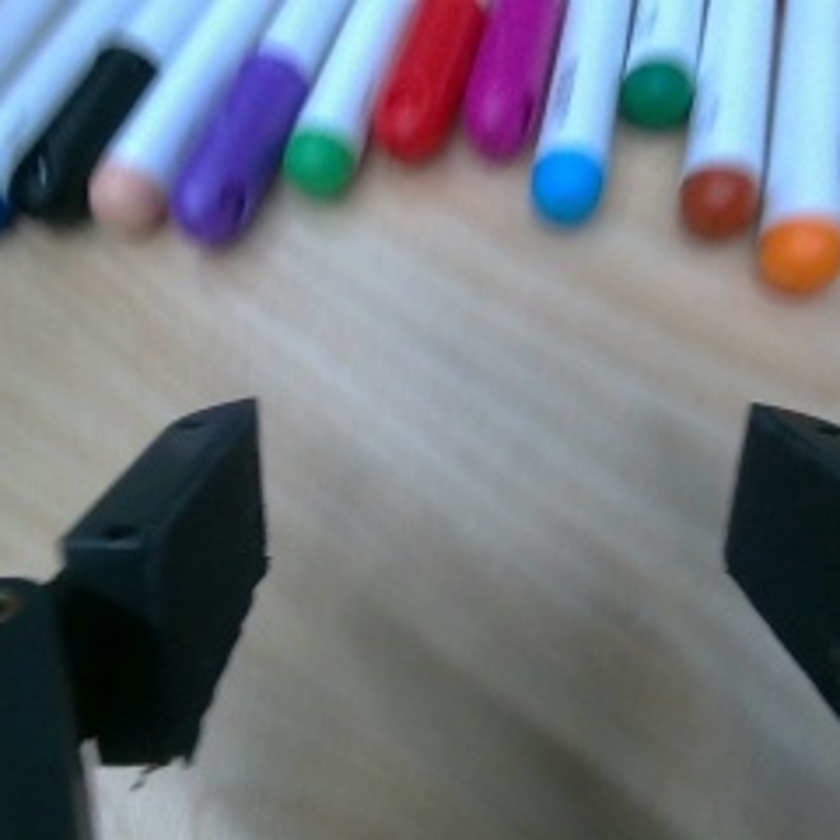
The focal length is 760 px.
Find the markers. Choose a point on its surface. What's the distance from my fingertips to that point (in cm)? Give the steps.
Where the fingertips would meet: at (482, 463), depth ≈ 11.2 cm
Markers: at (383, 120), depth ≈ 15.9 cm
Ahead = object depth - fingertip depth = 15.9 - 11.2 = 4.7 cm
Right of the fingertips ≈ -1.7 cm
Down from the fingertips ≈ -6.9 cm
Straight-line distance = √(ahead² + right² + down²) = √(4.7² + (-1.7)² + (-6.9)²) = 8.5 cm
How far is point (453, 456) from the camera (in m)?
0.135
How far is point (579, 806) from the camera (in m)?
0.108
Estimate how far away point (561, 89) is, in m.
0.157
